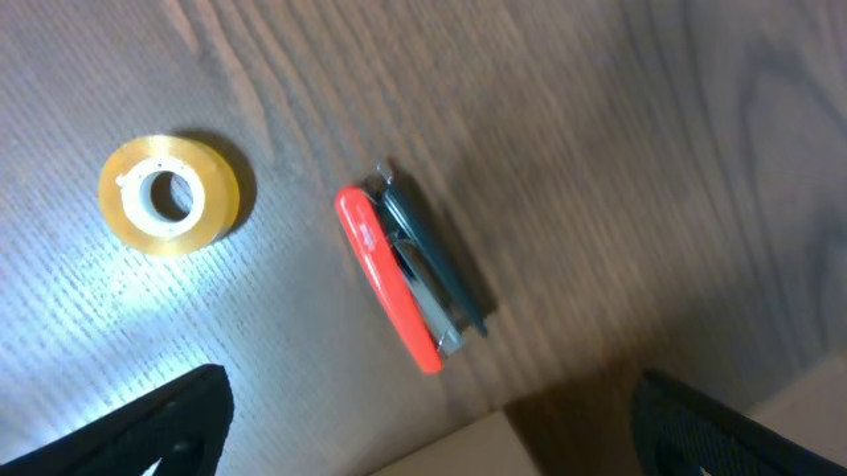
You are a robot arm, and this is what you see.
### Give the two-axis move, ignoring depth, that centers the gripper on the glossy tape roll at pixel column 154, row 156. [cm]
Left: 12.1 cm; up: 2.1 cm

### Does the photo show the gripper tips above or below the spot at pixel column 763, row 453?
Above

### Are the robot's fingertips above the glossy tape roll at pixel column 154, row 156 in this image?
No

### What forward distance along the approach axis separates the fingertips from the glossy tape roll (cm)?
11.6 cm

